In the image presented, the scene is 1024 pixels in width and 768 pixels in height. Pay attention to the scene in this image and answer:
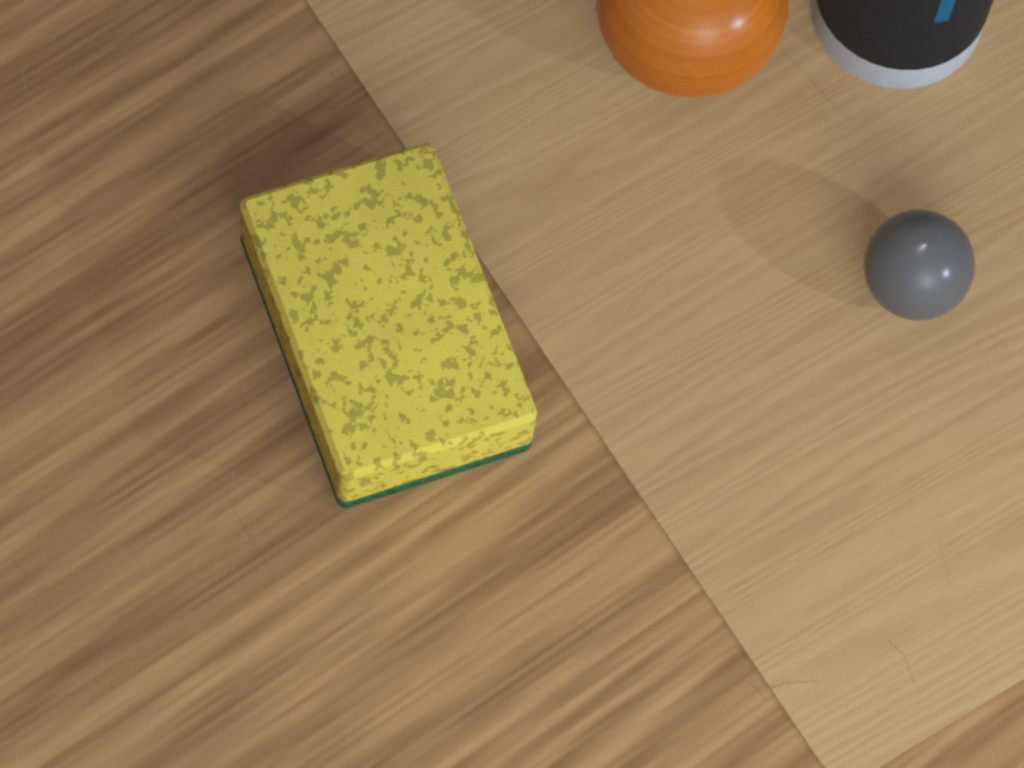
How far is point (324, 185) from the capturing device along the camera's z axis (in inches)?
55.06

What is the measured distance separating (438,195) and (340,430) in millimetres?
93

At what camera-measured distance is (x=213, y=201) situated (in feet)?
4.69

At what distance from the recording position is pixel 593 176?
1.44 m

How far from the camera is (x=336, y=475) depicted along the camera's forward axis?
1.37 metres

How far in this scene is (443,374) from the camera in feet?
4.51

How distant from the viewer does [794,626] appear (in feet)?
4.54

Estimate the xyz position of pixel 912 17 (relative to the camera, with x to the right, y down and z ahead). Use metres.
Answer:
(0.138, -0.127, 1.409)

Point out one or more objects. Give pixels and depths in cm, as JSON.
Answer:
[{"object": "ball", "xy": [919, 265], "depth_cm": 139.5}]

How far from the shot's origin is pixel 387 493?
1.39m

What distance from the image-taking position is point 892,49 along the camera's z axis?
1433 mm

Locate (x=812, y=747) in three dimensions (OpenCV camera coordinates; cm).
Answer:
(10.1, 12.2, 136.8)

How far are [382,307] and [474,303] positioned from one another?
0.03 metres

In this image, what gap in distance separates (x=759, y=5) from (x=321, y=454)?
0.711ft

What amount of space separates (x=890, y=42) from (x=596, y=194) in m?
0.12
